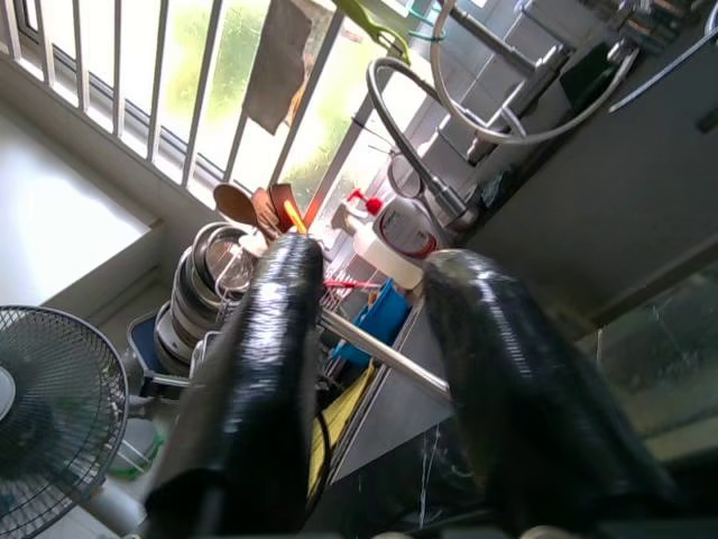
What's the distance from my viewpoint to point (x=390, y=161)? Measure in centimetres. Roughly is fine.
Around 77 cm.
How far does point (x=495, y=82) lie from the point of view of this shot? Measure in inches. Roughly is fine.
Point (x=495, y=82) sits about 24 in away.
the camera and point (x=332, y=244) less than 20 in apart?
no
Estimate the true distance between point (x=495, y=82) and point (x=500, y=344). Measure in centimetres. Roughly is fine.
Close to 64 cm.
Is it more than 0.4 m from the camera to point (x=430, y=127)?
yes
